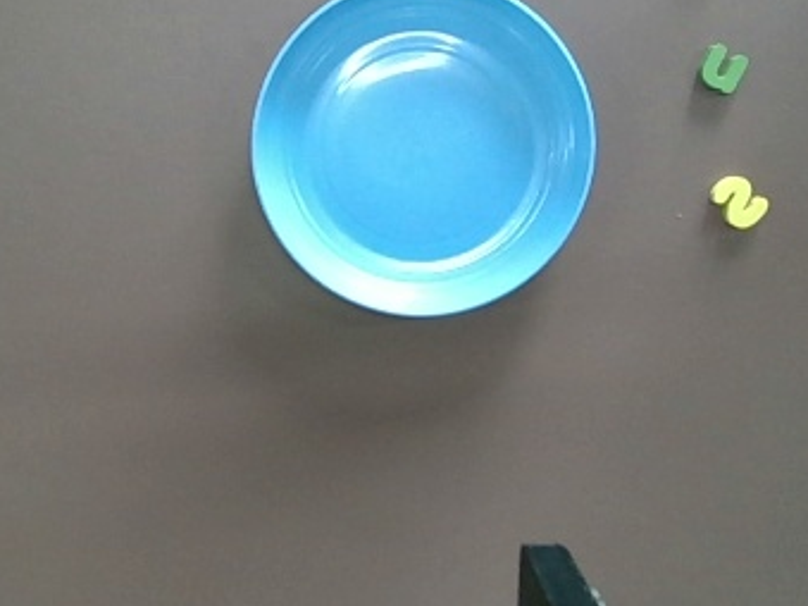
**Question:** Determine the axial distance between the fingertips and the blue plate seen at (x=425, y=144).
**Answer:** Roughly 39.3 centimeters

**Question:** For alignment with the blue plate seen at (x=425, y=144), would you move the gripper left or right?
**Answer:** Right

